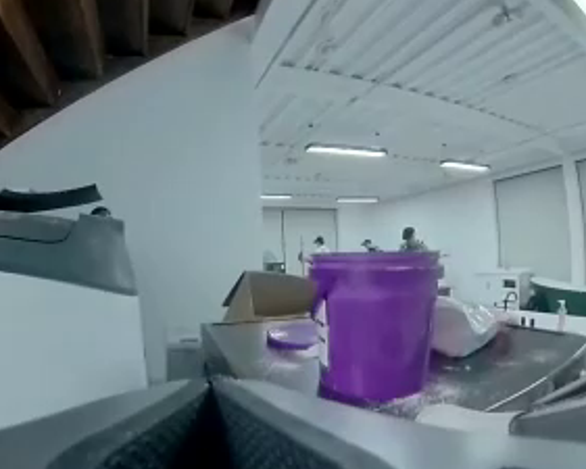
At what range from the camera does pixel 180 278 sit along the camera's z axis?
1.602 meters

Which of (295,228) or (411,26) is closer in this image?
(411,26)

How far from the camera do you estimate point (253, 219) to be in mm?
1846

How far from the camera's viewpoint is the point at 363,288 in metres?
0.345

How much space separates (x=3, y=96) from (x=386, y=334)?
1.682m

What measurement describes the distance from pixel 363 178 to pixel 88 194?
4.797m

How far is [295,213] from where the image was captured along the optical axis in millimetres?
5366

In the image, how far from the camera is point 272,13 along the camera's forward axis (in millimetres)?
1588

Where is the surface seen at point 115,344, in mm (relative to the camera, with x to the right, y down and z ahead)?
(-204, 136, 321)

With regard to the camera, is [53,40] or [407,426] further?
[53,40]

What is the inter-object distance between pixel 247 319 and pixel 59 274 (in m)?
0.852

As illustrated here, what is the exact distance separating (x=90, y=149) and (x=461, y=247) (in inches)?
217.77

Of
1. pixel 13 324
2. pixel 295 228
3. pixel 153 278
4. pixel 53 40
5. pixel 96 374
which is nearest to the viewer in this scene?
pixel 13 324

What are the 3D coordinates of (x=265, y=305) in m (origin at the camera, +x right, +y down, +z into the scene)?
(-0.101, 0.283, 1.242)

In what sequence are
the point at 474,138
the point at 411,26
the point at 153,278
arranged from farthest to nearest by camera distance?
the point at 474,138
the point at 411,26
the point at 153,278

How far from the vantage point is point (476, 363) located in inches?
17.12

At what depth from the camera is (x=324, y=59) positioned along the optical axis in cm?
250.1

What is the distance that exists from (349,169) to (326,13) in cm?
292.5

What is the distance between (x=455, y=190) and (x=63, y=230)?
235.52 inches

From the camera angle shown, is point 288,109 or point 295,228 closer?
point 288,109

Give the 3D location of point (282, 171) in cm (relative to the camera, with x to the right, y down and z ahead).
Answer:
(-13.5, -91.4, 459.1)

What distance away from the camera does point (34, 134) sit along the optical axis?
116.8 cm

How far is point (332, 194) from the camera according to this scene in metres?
4.986
